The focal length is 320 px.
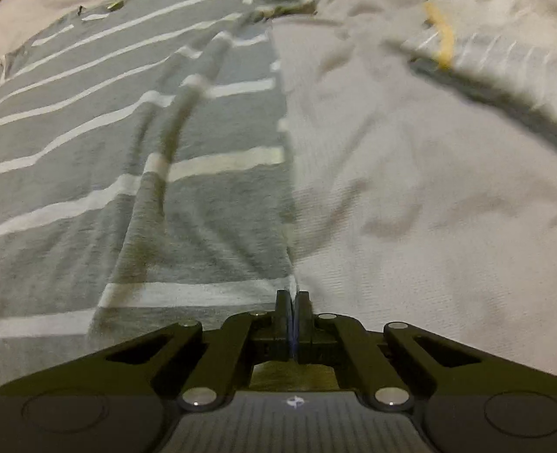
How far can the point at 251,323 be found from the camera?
90 millimetres

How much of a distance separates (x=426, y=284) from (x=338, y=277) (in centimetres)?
4.6

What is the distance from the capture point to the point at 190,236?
0.550 ft

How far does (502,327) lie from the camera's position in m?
0.136

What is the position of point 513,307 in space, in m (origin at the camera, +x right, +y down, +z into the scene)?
(0.128, 0.044, 0.140)

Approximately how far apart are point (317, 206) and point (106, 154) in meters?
0.145

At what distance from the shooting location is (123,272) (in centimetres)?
15.8

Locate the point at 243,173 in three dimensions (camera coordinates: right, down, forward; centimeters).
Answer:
(-2.0, -3.0, 18.2)

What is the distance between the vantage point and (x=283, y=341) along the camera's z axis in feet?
0.283

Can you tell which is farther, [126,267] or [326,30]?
[326,30]

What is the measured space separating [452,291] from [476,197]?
6.3 centimetres

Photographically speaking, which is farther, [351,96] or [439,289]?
[351,96]

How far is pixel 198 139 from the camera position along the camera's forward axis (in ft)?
0.641

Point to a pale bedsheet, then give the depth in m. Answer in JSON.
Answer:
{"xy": [429, 216], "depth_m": 0.169}

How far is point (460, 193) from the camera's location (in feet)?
0.568

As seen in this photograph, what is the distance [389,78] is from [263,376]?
218 millimetres

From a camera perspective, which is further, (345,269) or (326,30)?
(326,30)

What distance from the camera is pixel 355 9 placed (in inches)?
10.50
